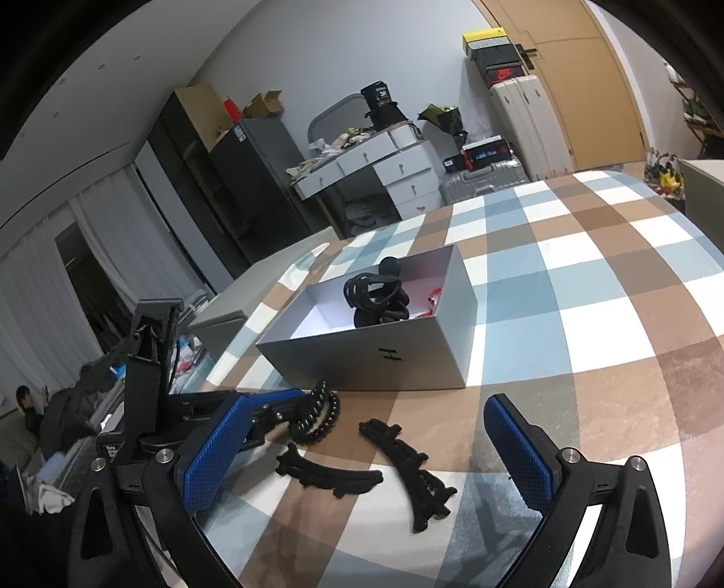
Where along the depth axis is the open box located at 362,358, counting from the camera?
19.8 centimetres.

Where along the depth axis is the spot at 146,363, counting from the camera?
12.1 centimetres.

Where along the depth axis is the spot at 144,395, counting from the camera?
11.9 centimetres.

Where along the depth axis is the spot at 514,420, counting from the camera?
8.4 centimetres.

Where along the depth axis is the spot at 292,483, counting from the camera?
17.8 centimetres.

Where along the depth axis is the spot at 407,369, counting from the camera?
18.8 centimetres.

